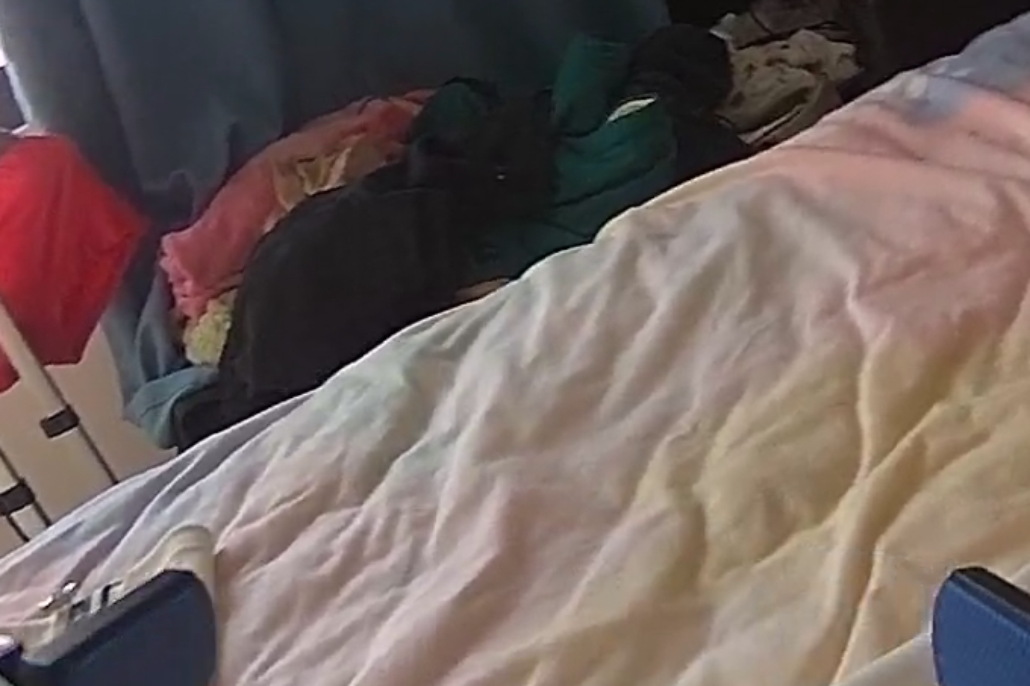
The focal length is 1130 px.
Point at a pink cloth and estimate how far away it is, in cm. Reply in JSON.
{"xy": [208, 252], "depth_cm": 137.5}
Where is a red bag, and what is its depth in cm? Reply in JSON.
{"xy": [47, 230], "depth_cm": 126.3}
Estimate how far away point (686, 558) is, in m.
0.438
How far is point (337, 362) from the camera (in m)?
1.136
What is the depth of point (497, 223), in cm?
118.5
